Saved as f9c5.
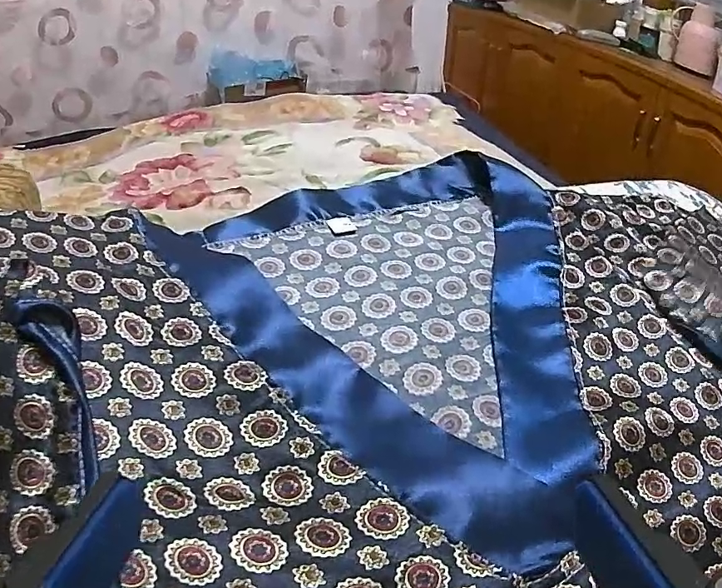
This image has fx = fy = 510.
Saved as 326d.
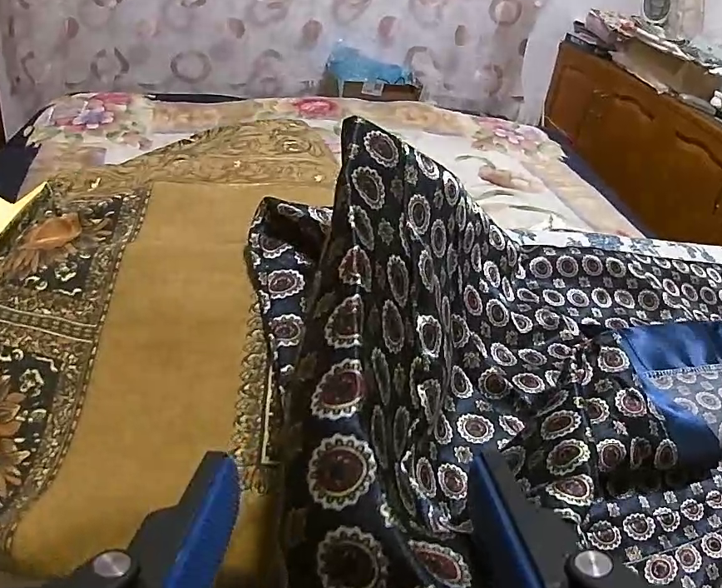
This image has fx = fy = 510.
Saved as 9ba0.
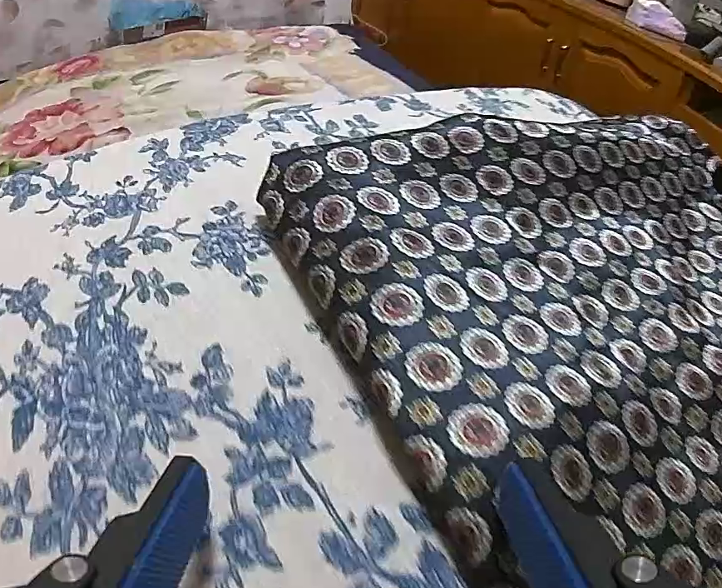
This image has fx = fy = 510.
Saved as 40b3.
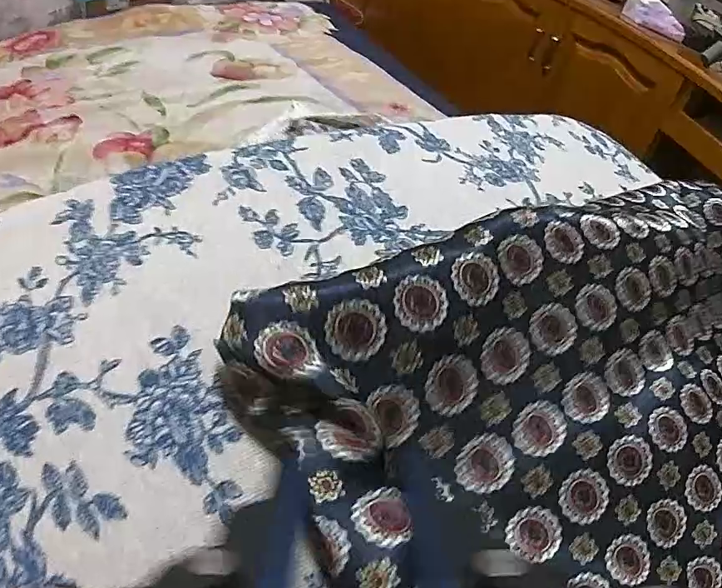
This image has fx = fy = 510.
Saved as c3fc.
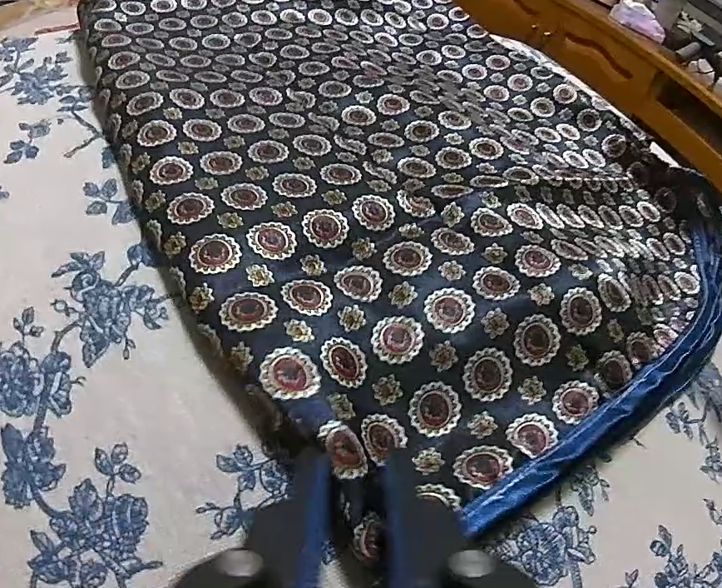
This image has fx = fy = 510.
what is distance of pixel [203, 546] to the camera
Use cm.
Depth: 10.8 centimetres.
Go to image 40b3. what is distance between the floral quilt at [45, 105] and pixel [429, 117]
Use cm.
About 69.5 centimetres.
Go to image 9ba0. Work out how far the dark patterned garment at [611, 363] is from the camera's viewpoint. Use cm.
The depth is 16.7 centimetres.
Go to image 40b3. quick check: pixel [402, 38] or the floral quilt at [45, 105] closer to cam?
The floral quilt at [45, 105] is the nearer one.
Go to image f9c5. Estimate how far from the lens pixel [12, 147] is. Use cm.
105.6 centimetres or so.
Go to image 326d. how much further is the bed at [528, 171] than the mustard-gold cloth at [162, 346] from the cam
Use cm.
107.3 centimetres farther.
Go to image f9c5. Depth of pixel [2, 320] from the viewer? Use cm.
Somewhere near 14.8 centimetres.
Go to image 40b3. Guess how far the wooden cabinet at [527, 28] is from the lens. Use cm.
Looks like 123.5 centimetres.
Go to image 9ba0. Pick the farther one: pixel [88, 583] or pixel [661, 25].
Pixel [661, 25] is farther.
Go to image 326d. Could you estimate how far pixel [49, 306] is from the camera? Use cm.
17.0 centimetres or so.
